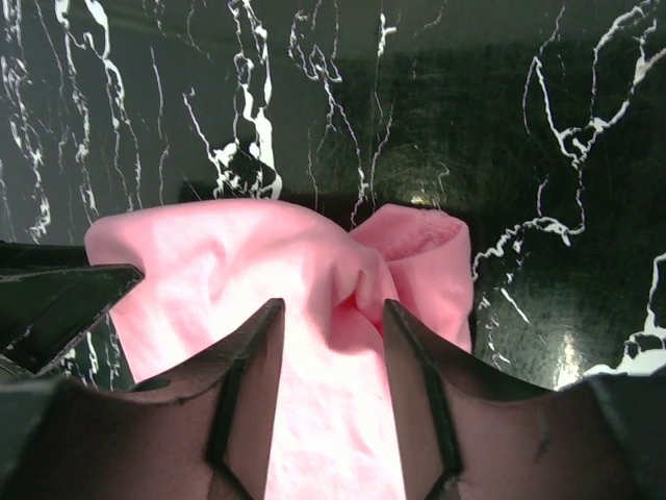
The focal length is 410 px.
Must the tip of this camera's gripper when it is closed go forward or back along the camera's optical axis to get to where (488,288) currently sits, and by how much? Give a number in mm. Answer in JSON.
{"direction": "forward", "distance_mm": 25}

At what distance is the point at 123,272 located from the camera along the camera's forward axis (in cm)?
25.0

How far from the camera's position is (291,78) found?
20.2 centimetres

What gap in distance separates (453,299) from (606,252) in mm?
57

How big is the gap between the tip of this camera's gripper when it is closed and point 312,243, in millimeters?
34

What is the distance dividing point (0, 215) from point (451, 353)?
0.538 meters

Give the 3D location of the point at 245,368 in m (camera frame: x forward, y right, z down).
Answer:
(0.088, -0.020, 0.025)

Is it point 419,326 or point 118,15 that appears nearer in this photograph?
point 419,326

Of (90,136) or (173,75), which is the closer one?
(173,75)

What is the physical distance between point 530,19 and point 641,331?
12.0 centimetres

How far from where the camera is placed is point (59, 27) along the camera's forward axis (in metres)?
0.298

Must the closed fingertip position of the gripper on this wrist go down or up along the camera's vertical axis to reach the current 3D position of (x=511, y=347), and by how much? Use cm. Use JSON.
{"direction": "down", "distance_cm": 2.1}

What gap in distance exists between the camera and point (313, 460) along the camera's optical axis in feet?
0.738

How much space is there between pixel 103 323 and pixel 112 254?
14.5 cm

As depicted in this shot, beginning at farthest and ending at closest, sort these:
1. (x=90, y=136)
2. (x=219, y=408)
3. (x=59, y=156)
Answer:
(x=59, y=156) → (x=90, y=136) → (x=219, y=408)

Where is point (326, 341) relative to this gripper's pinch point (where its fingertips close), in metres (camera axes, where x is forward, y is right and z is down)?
(0.009, -0.003, 0.014)

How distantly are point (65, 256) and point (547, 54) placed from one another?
0.304m

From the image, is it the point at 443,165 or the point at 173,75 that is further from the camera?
the point at 173,75

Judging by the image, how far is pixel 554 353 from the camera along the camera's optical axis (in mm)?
167

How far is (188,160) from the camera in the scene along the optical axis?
0.843ft

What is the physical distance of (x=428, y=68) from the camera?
0.543ft

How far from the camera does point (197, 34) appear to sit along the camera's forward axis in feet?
0.747

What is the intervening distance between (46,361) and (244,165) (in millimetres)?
161

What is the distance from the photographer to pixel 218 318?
235mm

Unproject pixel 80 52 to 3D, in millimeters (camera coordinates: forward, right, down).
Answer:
(292, -186, -146)

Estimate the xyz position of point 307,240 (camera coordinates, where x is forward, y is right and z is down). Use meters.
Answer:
(0.174, -0.013, -0.006)

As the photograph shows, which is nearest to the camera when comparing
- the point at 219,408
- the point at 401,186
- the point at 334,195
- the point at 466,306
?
the point at 219,408
